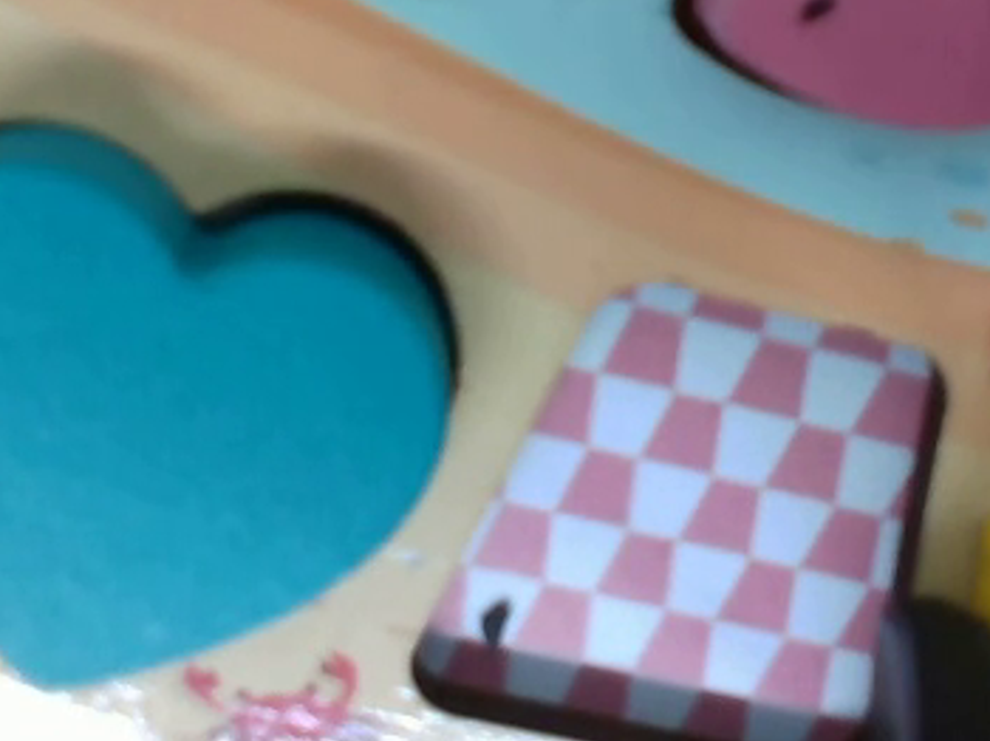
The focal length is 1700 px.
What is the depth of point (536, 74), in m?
0.097
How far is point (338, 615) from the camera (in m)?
0.107
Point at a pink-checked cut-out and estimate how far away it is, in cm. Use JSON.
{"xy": [711, 510], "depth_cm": 11.2}
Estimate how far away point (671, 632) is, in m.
0.114
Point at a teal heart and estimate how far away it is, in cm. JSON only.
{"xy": [111, 397], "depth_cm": 9.5}
